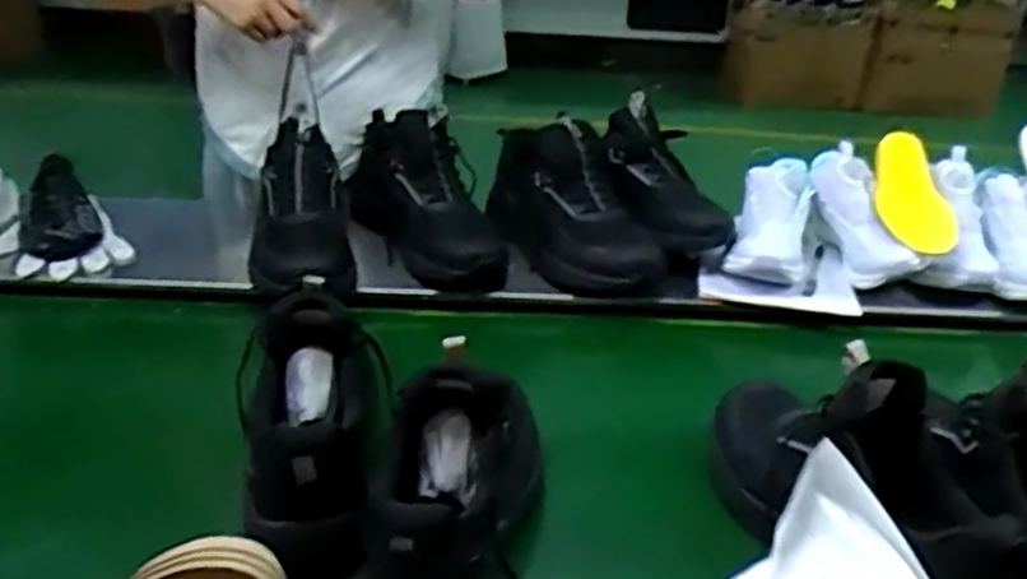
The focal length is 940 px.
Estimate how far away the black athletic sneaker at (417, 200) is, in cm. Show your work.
Edges: (375, 110), (463, 290)
True size across the view ≈ 26.1 cm
Size in the image = sqrt((463 - 375)^2 + (290 - 110)^2) = 200 px
Depth = focal length * true size / size in the image = 940 * 26.1 / 200 = 122.7 cm
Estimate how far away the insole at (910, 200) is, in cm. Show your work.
Edges: (885, 135), (942, 255)
True size across the view ≈ 16.9 cm
Size in the image = sqrt((942 - 885)^2 + (255 - 135)^2) = 133 px
Depth = focal length * true size / size in the image = 940 * 16.9 / 133 = 119.4 cm
